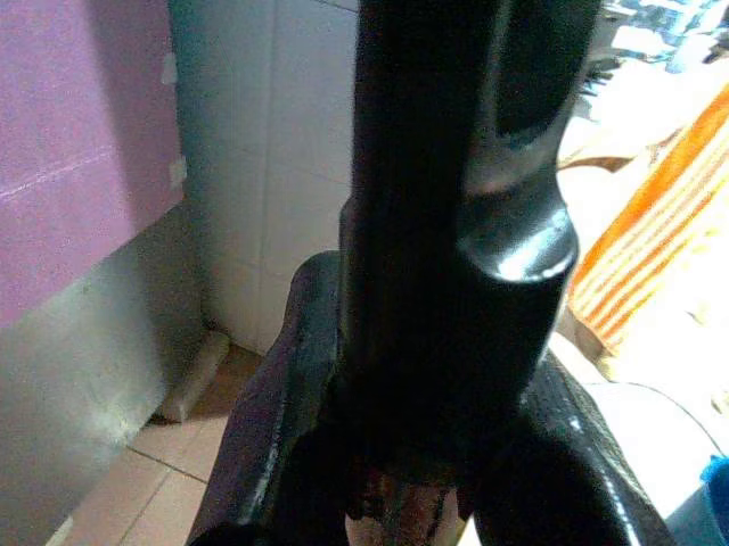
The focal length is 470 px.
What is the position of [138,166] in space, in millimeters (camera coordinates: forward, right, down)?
(570, -287, -131)

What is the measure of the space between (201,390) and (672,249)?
1060 millimetres

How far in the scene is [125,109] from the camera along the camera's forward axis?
0.520m

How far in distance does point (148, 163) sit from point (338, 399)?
617mm

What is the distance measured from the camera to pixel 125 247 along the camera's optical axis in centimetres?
61.9

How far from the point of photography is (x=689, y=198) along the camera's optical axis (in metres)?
0.992

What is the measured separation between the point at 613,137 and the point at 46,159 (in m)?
1.125

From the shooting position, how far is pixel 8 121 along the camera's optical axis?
1.273 ft

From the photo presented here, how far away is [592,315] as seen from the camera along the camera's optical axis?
1175 mm

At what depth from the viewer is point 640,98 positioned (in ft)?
3.378

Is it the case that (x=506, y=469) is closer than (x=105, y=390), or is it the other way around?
(x=506, y=469)

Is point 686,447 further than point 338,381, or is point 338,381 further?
point 686,447

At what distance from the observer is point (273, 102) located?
2.068 ft

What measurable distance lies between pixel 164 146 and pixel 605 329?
106.2cm

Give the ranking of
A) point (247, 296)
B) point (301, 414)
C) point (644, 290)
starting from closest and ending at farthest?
point (301, 414)
point (247, 296)
point (644, 290)

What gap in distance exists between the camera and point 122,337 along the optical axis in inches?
27.31

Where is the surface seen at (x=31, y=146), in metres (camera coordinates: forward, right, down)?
(0.416, -0.306, -0.114)
